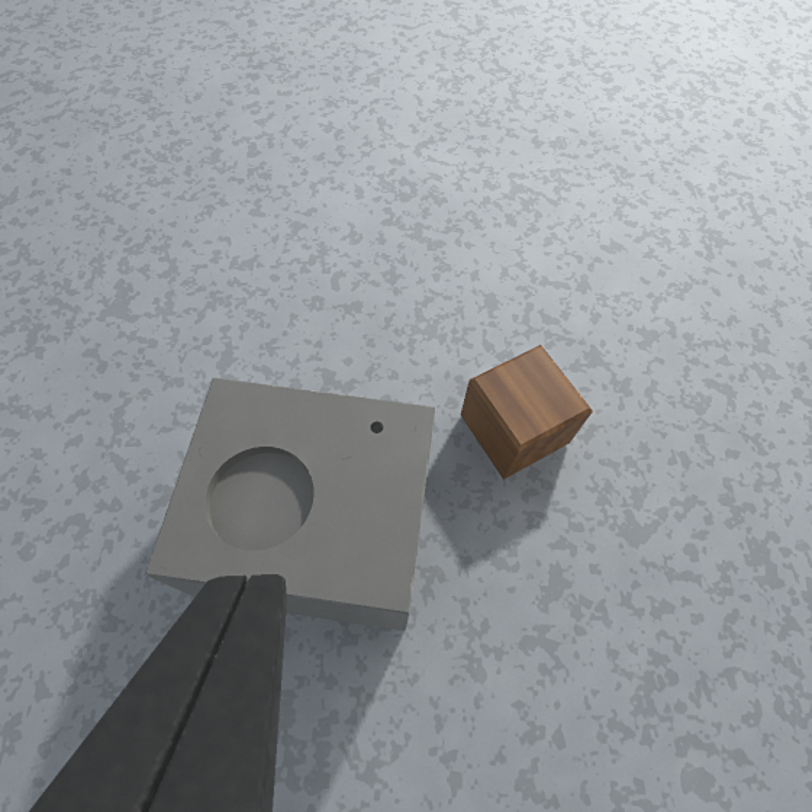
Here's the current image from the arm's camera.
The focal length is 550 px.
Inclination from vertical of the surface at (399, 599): 90°
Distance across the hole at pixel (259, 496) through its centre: 1.2 inches
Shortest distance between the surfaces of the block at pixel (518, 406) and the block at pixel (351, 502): 0.9 inches
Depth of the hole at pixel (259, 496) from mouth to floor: 0.2 inches
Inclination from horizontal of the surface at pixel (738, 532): 0°
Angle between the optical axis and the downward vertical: 27°
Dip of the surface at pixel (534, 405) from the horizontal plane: 0°
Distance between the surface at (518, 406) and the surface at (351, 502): 2.9 inches
